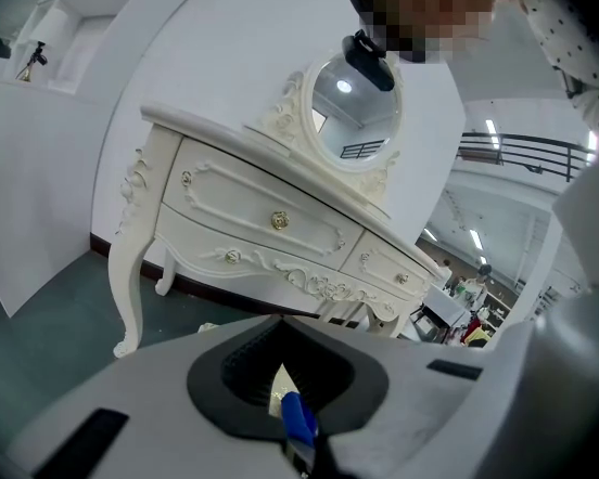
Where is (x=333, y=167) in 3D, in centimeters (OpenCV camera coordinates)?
(15.0, -30.7, 66.7)

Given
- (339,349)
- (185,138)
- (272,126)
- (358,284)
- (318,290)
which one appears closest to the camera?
(339,349)

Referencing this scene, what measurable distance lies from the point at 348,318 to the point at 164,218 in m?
1.196

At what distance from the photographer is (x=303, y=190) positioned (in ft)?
0.897

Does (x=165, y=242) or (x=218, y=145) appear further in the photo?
(x=165, y=242)

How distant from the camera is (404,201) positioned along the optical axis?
2.867 feet

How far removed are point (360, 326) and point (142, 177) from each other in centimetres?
154.0

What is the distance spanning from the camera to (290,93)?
0.505 metres

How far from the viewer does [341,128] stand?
0.653 m

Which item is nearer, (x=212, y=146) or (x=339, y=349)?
(x=339, y=349)

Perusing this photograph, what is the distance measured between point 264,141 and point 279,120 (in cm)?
16.8

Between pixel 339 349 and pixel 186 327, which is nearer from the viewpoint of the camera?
pixel 339 349

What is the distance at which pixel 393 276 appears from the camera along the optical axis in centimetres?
44.1

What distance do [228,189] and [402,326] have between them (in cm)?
78.2

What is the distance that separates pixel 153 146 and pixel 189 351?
0.966 feet

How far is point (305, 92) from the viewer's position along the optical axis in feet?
1.673

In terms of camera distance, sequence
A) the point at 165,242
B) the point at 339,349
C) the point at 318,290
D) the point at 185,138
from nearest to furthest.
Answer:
the point at 339,349 → the point at 185,138 → the point at 165,242 → the point at 318,290

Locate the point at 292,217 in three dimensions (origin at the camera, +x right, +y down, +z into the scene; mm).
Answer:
(-12, -40, 289)

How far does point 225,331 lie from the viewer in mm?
82

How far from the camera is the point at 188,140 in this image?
19.6 centimetres

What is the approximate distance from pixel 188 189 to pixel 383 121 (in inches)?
36.45

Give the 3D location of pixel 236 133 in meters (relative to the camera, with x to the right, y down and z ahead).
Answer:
(-0.085, -0.147, 0.193)

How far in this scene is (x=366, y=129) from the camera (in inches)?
27.02
